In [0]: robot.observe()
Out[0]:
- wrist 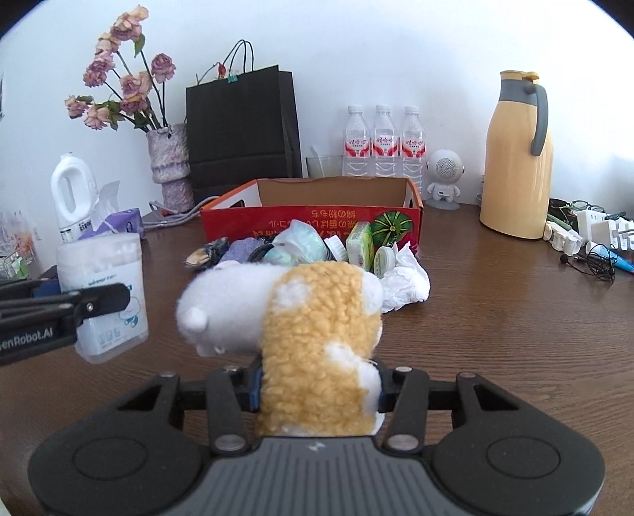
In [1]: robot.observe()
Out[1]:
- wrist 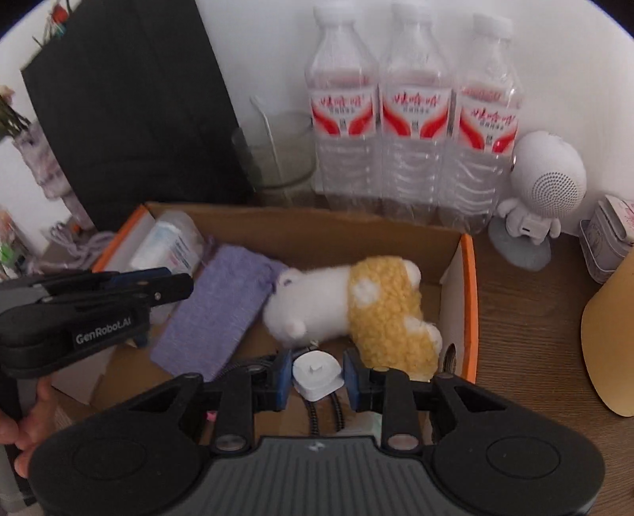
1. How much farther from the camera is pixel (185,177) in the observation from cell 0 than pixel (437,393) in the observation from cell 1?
59.3cm
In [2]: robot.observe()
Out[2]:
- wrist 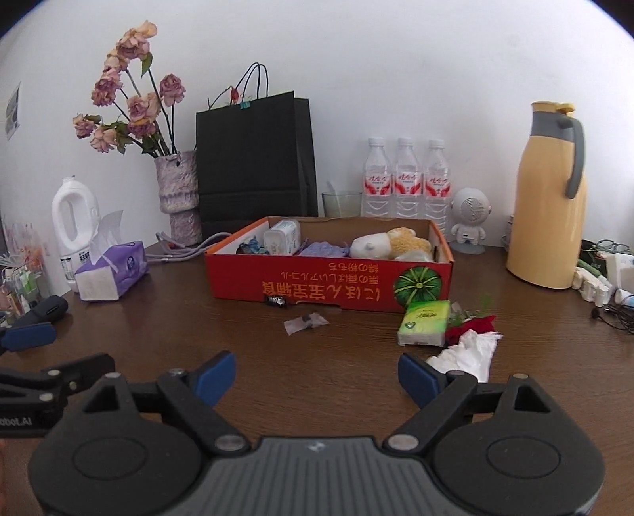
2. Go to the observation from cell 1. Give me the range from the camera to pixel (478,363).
21.2cm
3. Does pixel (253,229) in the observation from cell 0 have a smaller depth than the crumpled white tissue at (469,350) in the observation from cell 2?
no
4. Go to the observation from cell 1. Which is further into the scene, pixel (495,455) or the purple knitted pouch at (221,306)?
the purple knitted pouch at (221,306)
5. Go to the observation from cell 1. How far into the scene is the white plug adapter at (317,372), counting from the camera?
12.0cm
